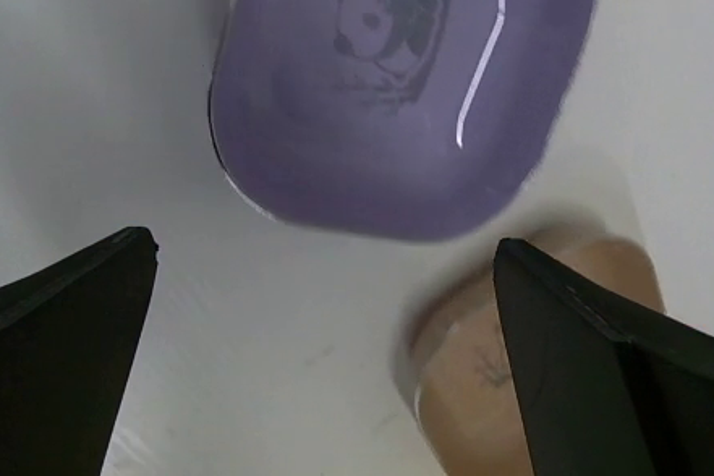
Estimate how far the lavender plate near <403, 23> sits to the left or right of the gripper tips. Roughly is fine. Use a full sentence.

The left/right displacement of the lavender plate near <403, 23> relative to the tool tip is 0.03 m to the right.

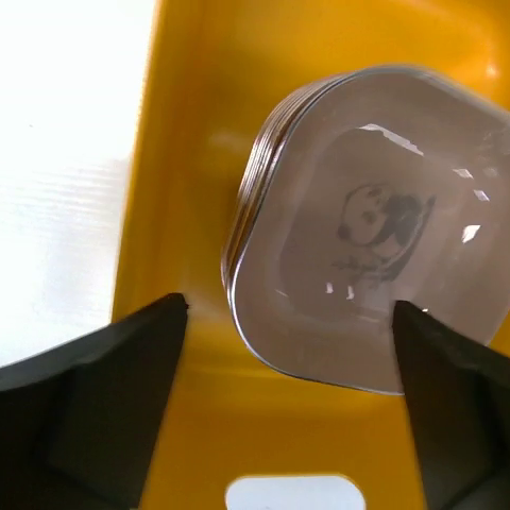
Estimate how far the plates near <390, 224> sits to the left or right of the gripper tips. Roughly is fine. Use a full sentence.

The left/right displacement of the plates near <390, 224> relative to the tool tip is 0.05 m to the right.

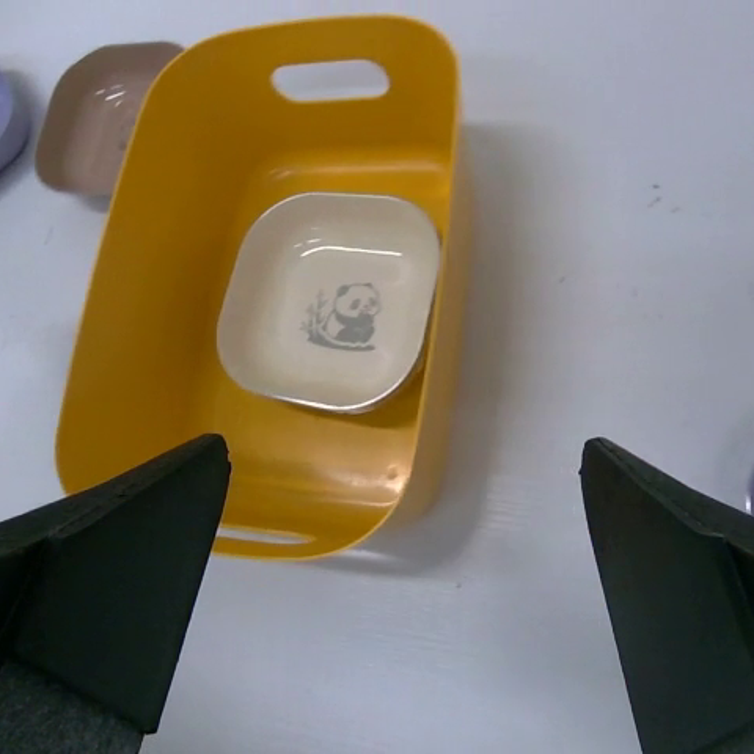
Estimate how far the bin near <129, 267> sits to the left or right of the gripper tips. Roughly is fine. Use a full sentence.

The left/right displacement of the bin near <129, 267> relative to the tool tip is 0.18 m to the left.

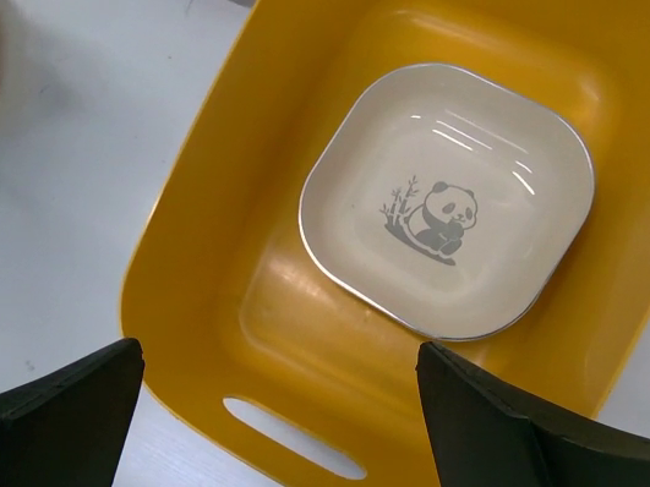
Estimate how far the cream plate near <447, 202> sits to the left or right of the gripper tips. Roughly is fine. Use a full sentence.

The left/right displacement of the cream plate near <447, 202> relative to the tool tip is 0.10 m to the right.

